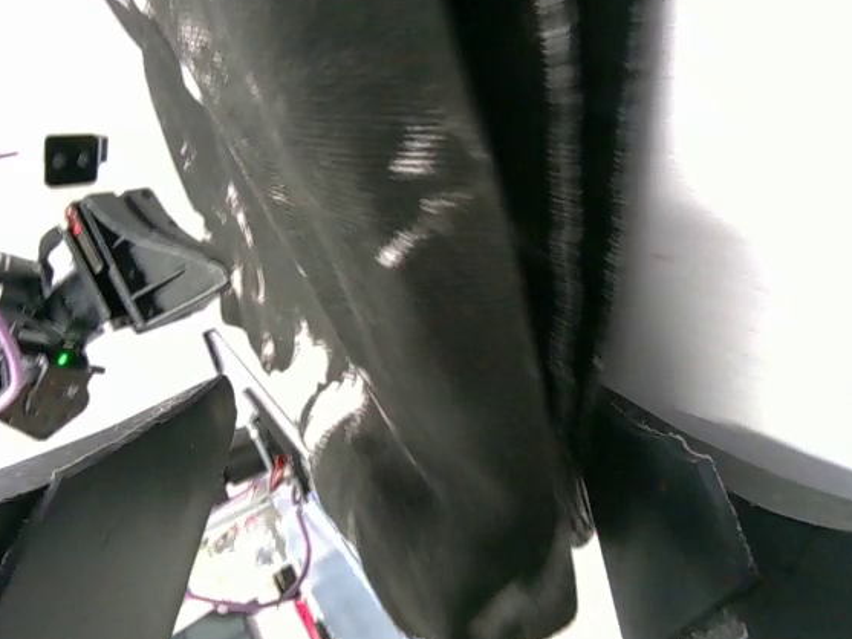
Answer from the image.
<question>How far left or right should I steer the arm to line up with the splotched fabric at (369,259)?</question>
<answer>0.5cm left</answer>
